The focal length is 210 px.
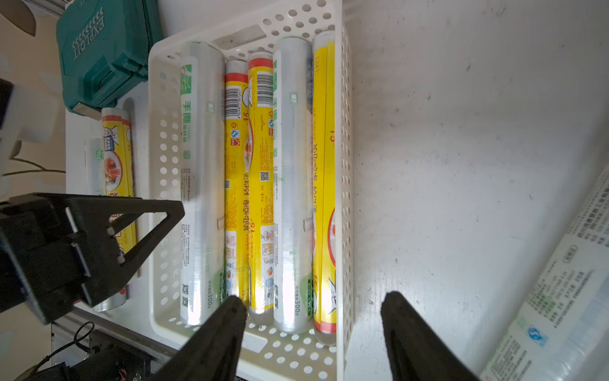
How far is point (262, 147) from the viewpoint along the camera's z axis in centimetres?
26.0

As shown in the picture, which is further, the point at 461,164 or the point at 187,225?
the point at 187,225

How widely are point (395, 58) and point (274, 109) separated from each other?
0.466ft

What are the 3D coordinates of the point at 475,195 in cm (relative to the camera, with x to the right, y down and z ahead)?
(16.2, 0.7, 20.5)

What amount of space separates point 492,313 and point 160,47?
1.517 ft

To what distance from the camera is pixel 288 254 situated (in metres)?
0.24

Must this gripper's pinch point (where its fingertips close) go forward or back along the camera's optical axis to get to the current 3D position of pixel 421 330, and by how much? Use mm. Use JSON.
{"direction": "back", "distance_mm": 21}

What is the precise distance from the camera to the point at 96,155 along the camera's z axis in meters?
0.40

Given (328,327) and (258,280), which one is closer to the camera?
(328,327)

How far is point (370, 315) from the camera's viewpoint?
0.805ft

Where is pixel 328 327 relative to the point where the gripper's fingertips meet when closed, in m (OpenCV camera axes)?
(0.023, 0.086, 0.128)

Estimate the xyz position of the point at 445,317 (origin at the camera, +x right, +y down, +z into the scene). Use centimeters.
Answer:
(14.0, 12.3, 21.5)

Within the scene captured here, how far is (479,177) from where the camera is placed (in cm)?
20.4

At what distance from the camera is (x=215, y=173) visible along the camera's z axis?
0.843 ft

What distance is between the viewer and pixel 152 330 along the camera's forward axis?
410 millimetres

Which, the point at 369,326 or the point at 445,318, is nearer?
the point at 445,318

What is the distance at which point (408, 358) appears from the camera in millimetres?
75

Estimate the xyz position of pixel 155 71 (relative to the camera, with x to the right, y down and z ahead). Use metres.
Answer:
(-0.199, -0.142, 0.280)

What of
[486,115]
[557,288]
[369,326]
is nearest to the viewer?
[557,288]

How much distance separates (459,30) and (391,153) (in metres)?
0.12

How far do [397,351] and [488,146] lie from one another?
0.20 m

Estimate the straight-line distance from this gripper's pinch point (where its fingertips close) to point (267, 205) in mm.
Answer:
175

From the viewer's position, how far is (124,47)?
0.34 metres

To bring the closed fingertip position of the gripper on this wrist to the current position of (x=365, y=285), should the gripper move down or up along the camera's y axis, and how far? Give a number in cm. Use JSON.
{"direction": "down", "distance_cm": 5.5}

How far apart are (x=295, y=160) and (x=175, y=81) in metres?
0.21

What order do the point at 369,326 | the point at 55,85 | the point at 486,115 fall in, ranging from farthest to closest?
the point at 55,85 > the point at 369,326 > the point at 486,115

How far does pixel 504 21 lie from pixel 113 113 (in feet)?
1.92
